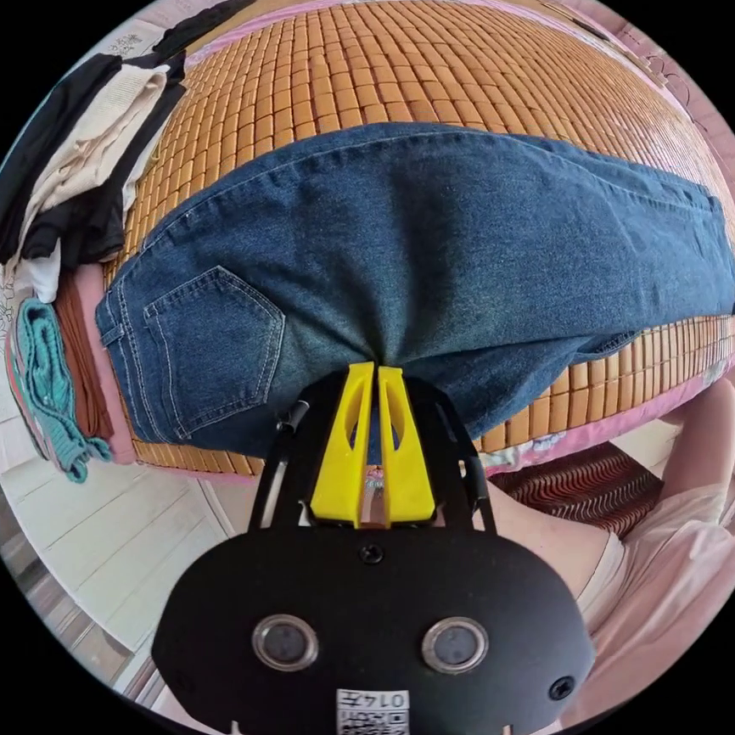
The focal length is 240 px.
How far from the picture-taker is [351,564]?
4.4 centimetres

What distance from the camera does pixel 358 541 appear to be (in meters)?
0.049

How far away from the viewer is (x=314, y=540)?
4.9cm

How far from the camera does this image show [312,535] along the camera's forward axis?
0.164 ft

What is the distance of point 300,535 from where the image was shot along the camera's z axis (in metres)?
0.050

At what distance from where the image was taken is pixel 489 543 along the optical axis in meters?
0.045

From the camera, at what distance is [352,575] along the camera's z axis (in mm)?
42

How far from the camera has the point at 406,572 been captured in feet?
0.137
